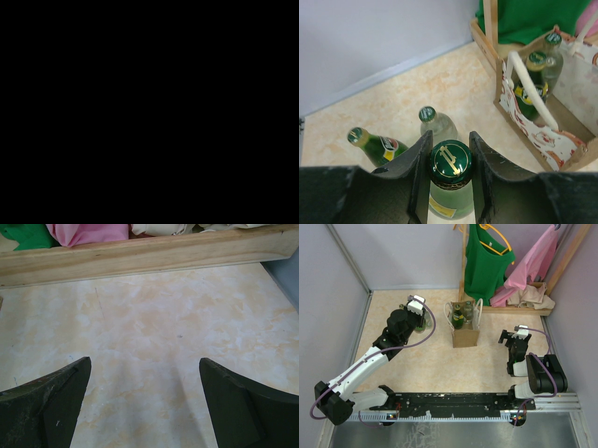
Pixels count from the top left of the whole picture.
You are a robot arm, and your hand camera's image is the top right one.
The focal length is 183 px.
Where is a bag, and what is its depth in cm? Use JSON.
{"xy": [542, 140], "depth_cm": 30.3}
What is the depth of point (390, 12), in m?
0.471
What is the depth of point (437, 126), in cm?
30.2
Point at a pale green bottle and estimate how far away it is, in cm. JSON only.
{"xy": [451, 196], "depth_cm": 14.0}
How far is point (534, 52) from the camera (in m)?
0.272
